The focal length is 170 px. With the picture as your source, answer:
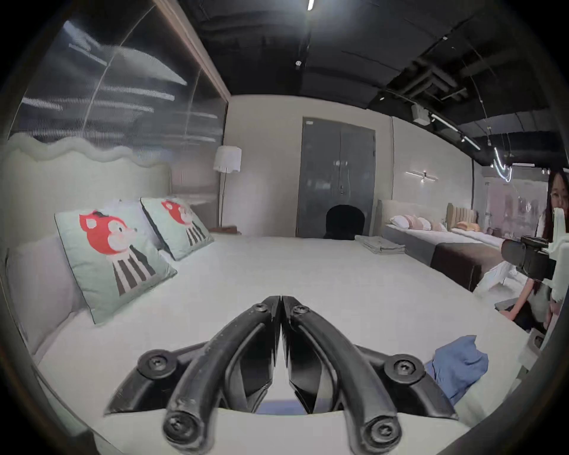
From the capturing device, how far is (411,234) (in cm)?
197.6

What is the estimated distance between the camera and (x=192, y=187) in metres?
1.823

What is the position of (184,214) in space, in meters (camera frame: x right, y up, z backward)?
(-0.617, 0.080, -0.914)

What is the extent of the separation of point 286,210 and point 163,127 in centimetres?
221.0

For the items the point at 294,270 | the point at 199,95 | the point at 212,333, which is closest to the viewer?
the point at 212,333

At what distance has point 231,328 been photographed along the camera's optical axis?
6.8 centimetres

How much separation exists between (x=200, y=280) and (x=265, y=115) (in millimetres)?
2940

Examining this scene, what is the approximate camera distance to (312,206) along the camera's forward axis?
9.502 feet

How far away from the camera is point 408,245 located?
2005mm

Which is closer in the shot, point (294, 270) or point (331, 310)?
point (331, 310)

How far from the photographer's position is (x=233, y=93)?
8.042ft

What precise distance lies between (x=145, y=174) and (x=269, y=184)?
6.733 feet

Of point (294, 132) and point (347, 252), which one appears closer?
point (347, 252)

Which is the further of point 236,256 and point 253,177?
point 253,177

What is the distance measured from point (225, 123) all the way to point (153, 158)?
2.033 m

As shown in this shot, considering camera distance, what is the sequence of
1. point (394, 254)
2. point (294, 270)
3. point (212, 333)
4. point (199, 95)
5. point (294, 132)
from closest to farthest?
point (212, 333) → point (294, 270) → point (394, 254) → point (199, 95) → point (294, 132)

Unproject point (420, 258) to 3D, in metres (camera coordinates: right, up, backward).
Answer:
(1.772, -0.413, -1.723)

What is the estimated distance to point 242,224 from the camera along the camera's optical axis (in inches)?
113.86

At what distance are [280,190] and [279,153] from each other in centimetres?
64.5

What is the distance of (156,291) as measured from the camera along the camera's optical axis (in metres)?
0.452

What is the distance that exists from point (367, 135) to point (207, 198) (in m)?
3.035

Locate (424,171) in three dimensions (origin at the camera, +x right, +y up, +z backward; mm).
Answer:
(3115, 1248, -2768)

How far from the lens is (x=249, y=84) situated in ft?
7.950
